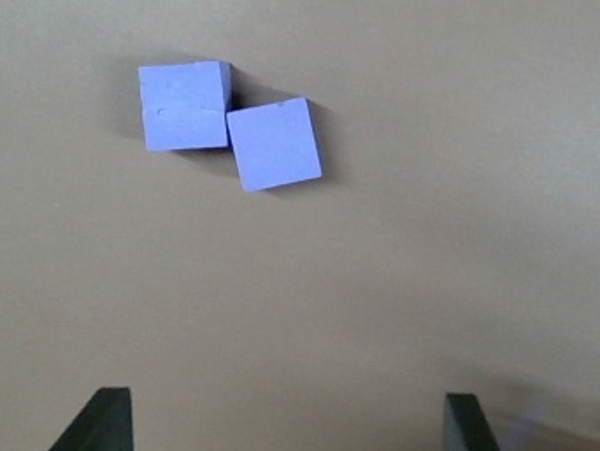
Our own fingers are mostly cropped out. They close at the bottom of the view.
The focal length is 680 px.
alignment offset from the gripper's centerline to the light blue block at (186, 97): 0.09 metres to the left and 0.09 metres up
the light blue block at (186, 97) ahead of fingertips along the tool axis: 0.33 metres
